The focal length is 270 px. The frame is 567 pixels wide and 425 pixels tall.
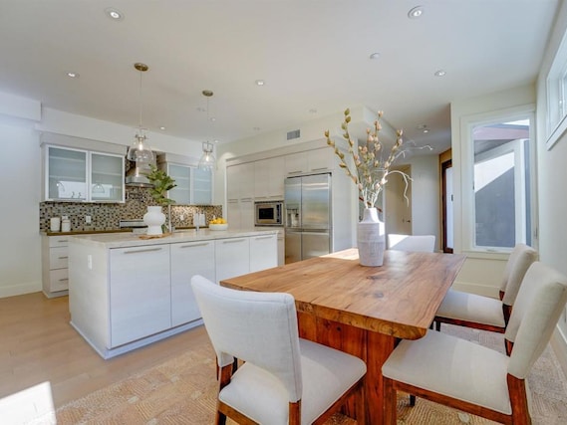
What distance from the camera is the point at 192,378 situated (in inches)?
71.6

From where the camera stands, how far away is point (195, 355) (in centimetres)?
212

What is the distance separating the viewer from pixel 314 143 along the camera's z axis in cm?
433

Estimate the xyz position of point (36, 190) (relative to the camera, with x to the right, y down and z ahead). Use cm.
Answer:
(-372, -33, 408)

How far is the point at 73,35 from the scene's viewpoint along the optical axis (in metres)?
2.36

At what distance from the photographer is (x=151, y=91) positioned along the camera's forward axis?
11.1 feet

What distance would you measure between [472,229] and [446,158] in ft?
11.2

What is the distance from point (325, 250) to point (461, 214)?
1955mm

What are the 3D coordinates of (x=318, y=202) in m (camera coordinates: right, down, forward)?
(0.55, -0.16, 4.21)

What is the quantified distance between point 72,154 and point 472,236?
6.03 metres

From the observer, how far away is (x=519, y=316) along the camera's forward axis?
1.05 metres

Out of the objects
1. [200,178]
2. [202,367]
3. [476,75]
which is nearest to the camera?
[202,367]

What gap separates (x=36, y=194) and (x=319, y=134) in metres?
4.43

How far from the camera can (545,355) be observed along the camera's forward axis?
6.71 feet

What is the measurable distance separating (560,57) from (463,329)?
2469mm

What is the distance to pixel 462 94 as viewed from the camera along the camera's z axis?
3499 mm

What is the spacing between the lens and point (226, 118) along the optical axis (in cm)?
443

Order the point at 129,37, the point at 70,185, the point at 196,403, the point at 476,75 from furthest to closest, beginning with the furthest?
the point at 70,185 → the point at 476,75 → the point at 129,37 → the point at 196,403

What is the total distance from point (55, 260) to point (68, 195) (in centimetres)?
101

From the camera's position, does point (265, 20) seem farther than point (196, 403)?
Yes

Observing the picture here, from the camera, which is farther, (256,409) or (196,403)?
(196,403)

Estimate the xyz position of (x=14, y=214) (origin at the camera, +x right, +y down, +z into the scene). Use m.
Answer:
(-3.87, 0.03, 3.90)
